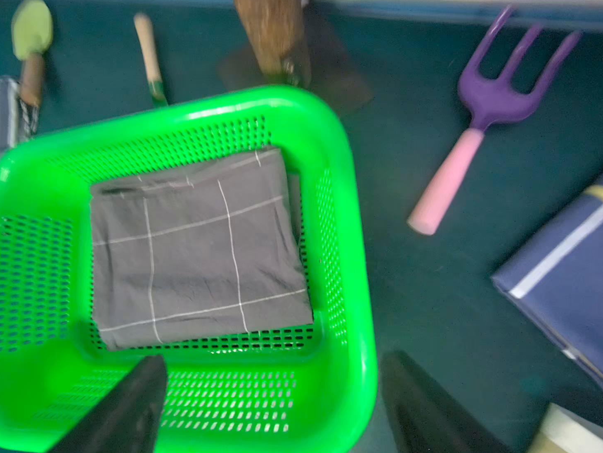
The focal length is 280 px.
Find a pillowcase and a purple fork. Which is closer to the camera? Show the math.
Pillowcase: pixel (199, 247), depth ~ 30.0 cm
Purple fork: pixel (494, 98), depth ~ 26.1 cm
Comparison: 26.1 < 30.0
Closer to the camera: purple fork
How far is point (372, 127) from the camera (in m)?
0.29
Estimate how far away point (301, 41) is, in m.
0.25
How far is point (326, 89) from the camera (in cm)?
31.0
